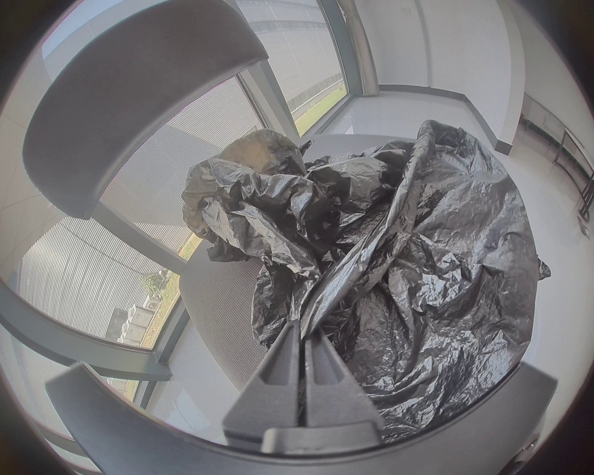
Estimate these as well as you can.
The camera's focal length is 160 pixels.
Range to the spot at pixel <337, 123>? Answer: 1.041 meters
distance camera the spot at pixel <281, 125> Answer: 0.816 meters
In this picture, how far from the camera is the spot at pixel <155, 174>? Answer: 0.478 meters
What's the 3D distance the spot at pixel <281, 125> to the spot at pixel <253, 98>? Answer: 0.224 meters
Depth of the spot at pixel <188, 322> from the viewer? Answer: 0.685 meters
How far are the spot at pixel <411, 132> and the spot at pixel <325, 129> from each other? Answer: 0.606 meters
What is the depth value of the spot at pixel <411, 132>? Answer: 0.755 meters
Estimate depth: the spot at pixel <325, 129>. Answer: 1.053 meters
